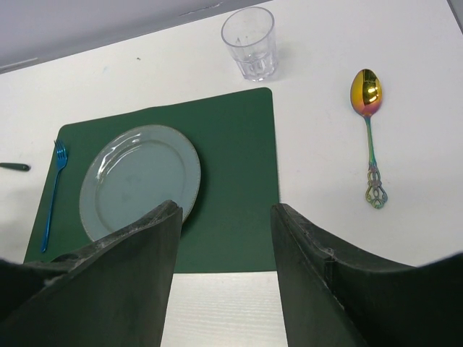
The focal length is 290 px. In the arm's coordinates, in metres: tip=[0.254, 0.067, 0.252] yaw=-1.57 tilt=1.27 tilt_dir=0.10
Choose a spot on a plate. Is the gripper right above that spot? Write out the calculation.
Plate: pixel (148, 166)
Spot straight below the gripper: (282, 255)
Error right in the image ≈ -0.215 m
Error up in the image ≈ 0.150 m
Image right, in the arm's axes = (cos(yaw), sin(yaw)) = (cos(-1.57), sin(-1.57)) = (0.001, -1.000)
Image up, in the arm's axes = (-sin(yaw), cos(yaw)) = (1.000, 0.001)
Move = error right × image right + error up × image up = -0.215 × (0.001, -1.000) + 0.150 × (1.000, 0.001) = (0.150, 0.215) m
New position = tip + move = (0.254, 0.067) + (0.150, 0.215) = (0.404, 0.282) m
Distance to move = √(0.150² + 0.215²) = 0.262 m
Lined up (within 0.02 m)? 0.262 ≥ 0.02, so no
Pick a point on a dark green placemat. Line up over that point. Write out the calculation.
Dark green placemat: pixel (228, 128)
Spot straight below the gripper: (282, 255)
Error right in the image ≈ -0.076 m
Error up in the image ≈ 0.208 m
Image right, in the arm's axes = (cos(yaw), sin(yaw)) = (cos(-1.57), sin(-1.57)) = (0.001, -1.000)
Image up, in the arm's axes = (-sin(yaw), cos(yaw)) = (1.000, 0.001)
Move = error right × image right + error up × image up = -0.076 × (0.001, -1.000) + 0.208 × (1.000, 0.001) = (0.208, 0.076) m
New position = tip + move = (0.254, 0.067) + (0.208, 0.076) = (0.462, 0.143) m
Distance to move = √(0.208² + 0.076²) = 0.221 m
Lined up before the move (within 0.02 m)? 0.221 ≥ 0.02, so no
